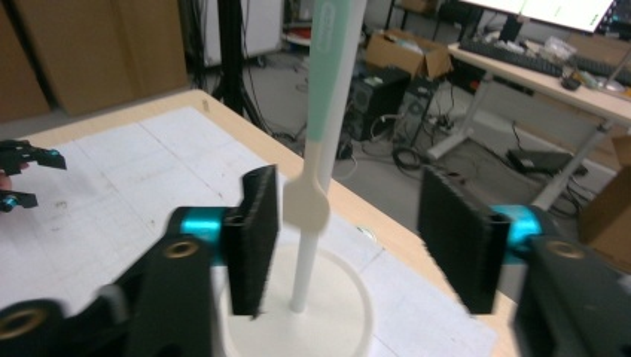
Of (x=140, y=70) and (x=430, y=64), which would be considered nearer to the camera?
(x=140, y=70)

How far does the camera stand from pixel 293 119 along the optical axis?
211.8cm

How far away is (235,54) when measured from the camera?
1499mm

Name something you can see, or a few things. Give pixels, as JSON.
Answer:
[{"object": "green-handled spatula", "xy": [319, 134]}]

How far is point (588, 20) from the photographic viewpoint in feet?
4.274

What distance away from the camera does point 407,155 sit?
75.72 inches

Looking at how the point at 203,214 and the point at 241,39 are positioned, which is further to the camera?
the point at 241,39

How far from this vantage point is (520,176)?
191.7 cm

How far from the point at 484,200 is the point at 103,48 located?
87.59 inches

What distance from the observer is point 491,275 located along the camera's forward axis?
7.2cm

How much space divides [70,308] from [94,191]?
8.89 inches

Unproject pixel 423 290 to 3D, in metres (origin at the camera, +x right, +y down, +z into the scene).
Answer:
(0.163, 0.169, 0.484)

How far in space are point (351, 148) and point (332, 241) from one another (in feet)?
4.637

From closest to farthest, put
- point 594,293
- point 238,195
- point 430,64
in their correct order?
point 594,293 → point 238,195 → point 430,64

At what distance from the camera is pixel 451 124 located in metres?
2.257

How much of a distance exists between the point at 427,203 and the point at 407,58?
2695 millimetres

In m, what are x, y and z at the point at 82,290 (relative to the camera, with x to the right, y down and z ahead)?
(-0.310, 0.151, 0.428)

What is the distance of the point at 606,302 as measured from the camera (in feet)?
0.165
